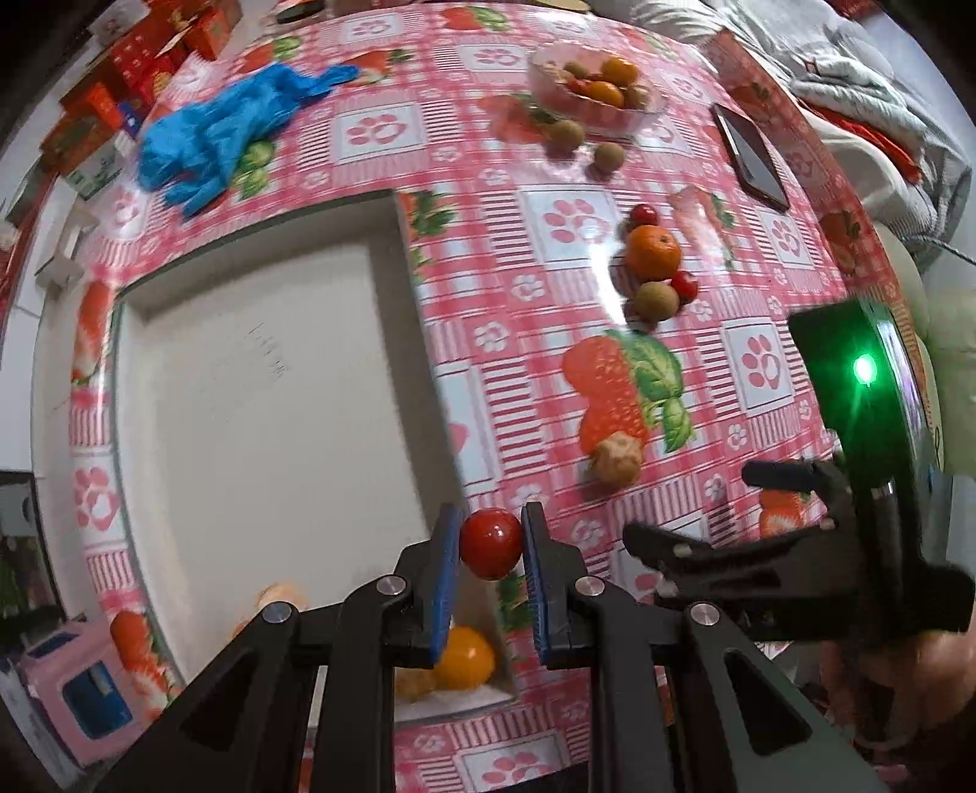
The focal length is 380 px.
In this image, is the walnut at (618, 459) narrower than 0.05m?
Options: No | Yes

Yes

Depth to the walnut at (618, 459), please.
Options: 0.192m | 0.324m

0.192m

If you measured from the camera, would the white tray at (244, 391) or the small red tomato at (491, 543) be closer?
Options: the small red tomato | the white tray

the small red tomato

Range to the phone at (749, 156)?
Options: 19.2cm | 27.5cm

27.5cm

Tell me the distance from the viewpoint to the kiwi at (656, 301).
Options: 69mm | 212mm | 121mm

212mm

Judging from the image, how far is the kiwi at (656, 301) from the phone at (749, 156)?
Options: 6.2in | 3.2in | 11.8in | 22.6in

11.8in

